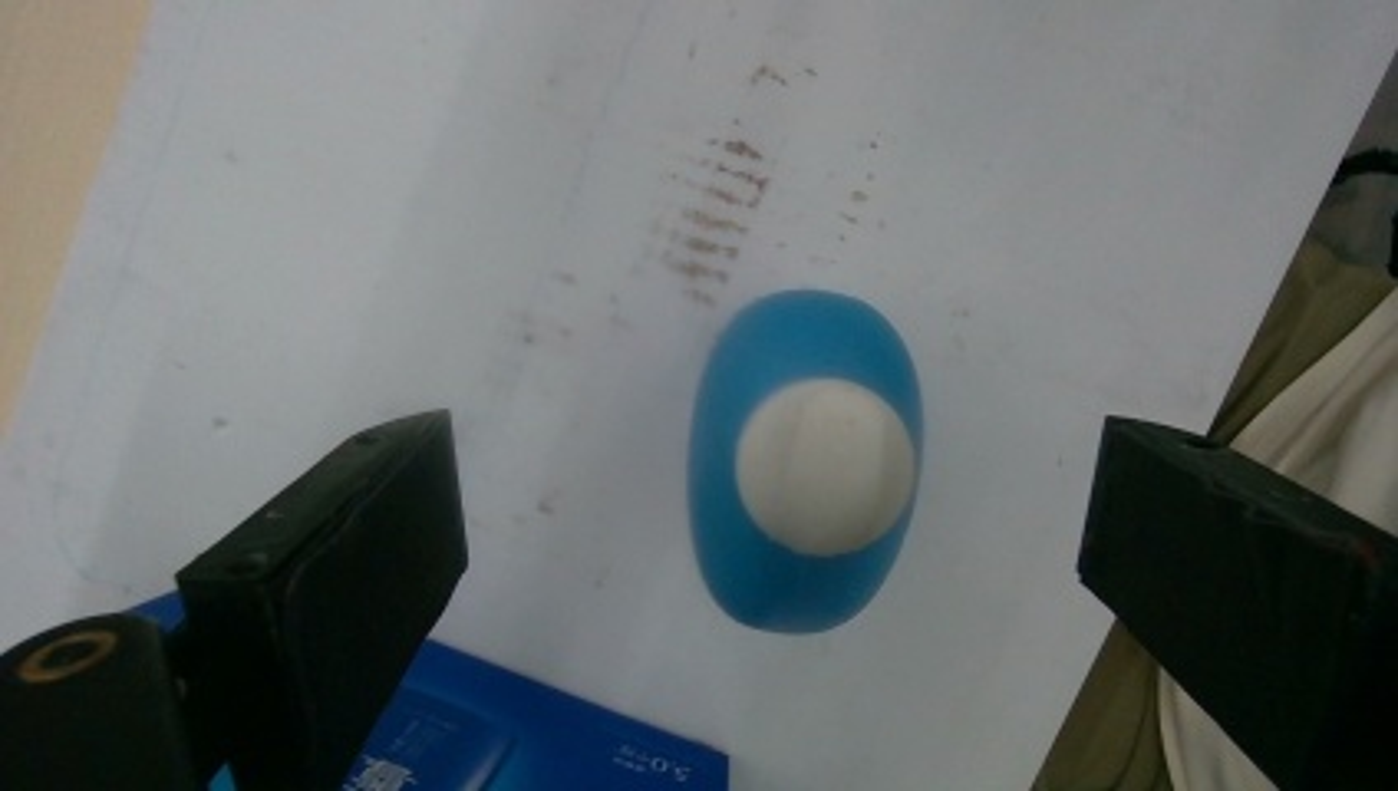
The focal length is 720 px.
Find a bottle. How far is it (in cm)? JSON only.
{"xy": [809, 459], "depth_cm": 12.5}
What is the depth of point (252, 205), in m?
0.319
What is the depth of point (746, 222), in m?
0.314
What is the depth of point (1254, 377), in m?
0.369
